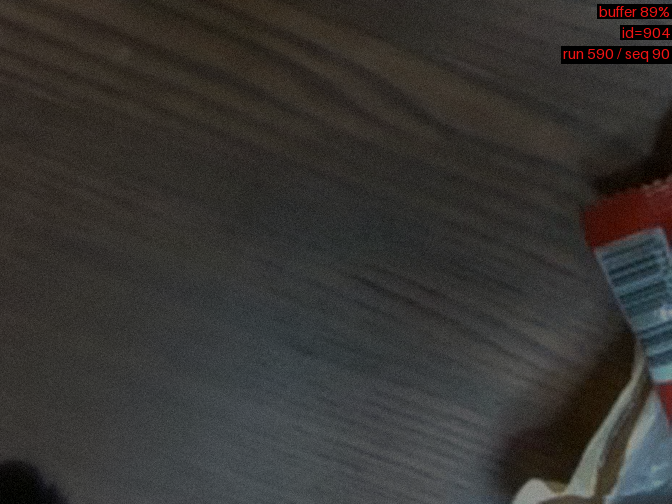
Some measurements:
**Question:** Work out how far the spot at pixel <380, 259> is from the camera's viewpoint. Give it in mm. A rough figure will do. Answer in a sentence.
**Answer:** It's about 227 millimeters away.

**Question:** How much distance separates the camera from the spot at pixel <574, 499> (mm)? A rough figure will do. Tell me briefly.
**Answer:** Roughly 216 millimeters.

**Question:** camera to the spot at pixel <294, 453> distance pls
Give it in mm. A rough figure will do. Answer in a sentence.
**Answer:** The spot at pixel <294, 453> sits about 251 millimeters away.

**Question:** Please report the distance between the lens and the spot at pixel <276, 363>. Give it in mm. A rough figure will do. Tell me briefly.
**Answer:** 243 millimeters, roughly.

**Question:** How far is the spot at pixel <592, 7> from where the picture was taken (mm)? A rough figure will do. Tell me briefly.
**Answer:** About 196 millimeters from the camera.

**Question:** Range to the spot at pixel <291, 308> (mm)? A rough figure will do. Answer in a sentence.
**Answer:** It's 236 millimeters away.

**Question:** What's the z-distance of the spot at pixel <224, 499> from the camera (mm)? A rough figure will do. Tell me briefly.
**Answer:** 260 millimeters from the camera.

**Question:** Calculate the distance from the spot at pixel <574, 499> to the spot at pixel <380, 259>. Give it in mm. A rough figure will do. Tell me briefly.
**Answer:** Straight line: 72 millimeters.

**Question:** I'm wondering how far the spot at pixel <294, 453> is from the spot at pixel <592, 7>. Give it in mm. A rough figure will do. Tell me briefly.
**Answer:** Estimated: 134 millimeters.

